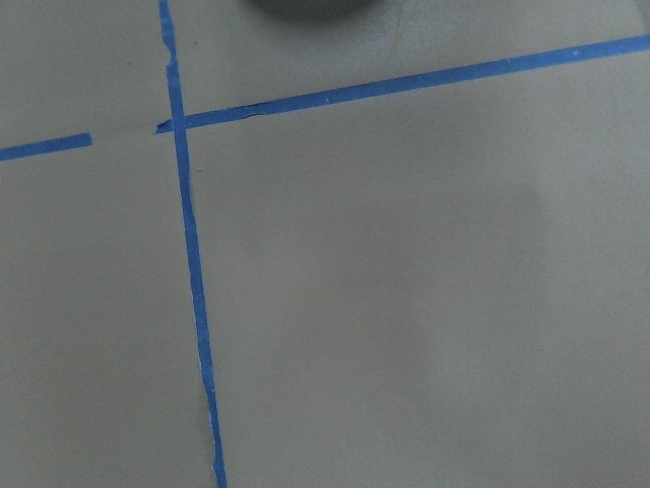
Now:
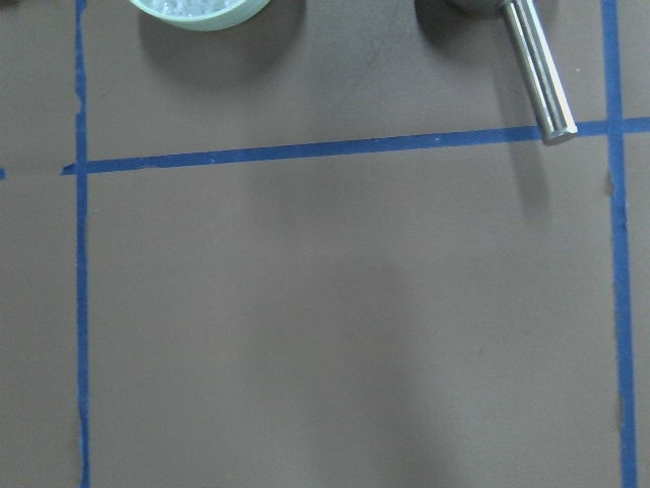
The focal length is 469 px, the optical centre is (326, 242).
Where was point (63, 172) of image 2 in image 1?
[158, 130]
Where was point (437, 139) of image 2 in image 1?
[575, 53]
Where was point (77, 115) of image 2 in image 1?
[168, 67]
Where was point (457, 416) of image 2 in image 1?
[621, 343]
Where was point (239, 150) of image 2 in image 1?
[356, 87]
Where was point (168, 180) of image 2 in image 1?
[278, 127]
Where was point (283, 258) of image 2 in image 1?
[416, 198]
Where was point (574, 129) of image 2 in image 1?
out of view
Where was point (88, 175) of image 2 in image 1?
[187, 131]
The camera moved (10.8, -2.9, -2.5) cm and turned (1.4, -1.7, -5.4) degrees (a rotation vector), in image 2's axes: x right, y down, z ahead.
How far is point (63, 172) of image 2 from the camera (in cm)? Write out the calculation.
Match in image 1: (158, 130)
Lens distortion: small
Without the rotation = (158, 130) rotated by (-1.4, 1.7, 5.4) degrees = (185, 129)
Disparity in x = 185 - 63 = 122 px
Pixels from centre = 185 - 326 = -141 px
Depth = (focal length * move right - pixels from centre * move ahead) / disparity = (469 * 10.8 - (-141) * (-2.5)) / 122 = (5065.2 - 352.5) / 122 = 4712.7 / 122 = 38.6 cm
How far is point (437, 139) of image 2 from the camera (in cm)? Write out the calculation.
Match in image 1: (575, 53)
Lens distortion: small
Without the rotation = (575, 53) rotated by (-1.4, 1.7, 5.4) degrees = (607, 88)
Disparity in x = 607 - 437 = 170 px
Pixels from centre = 607 - 326 = 281 px
Depth = (focal length * move right - pixels from centre * move ahead) / disparity = (469 * 10.8 - 281 * (-2.5)) / 170 = (5065.2 - (-702.5)) / 170 = 5767.7 / 170 = 33.9 cm
